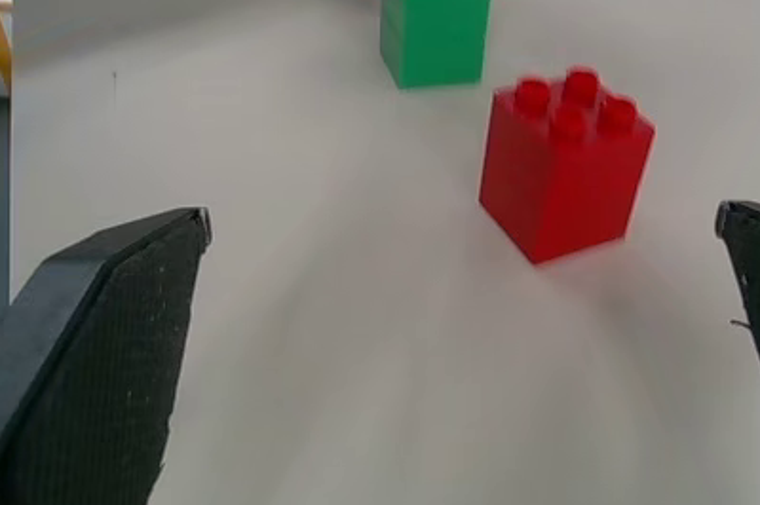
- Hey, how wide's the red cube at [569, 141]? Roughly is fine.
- Somewhere near 43 millimeters.
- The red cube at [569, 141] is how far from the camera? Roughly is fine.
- Around 186 millimeters.
